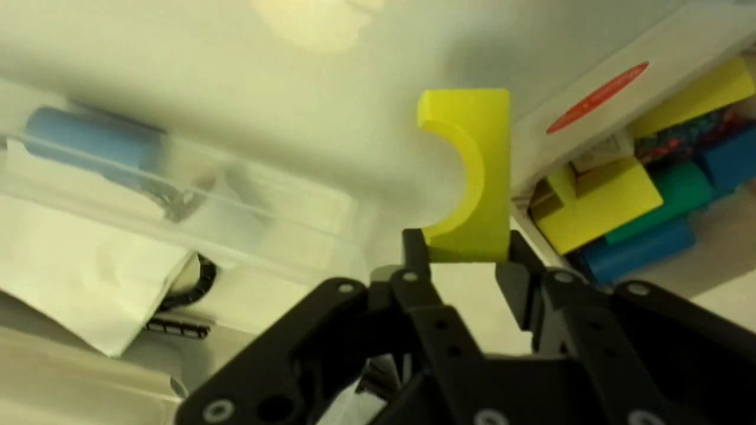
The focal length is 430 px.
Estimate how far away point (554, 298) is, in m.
0.116
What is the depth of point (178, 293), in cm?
32.7
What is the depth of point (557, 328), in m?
0.104
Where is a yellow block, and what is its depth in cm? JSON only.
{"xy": [492, 177], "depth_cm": 15.2}
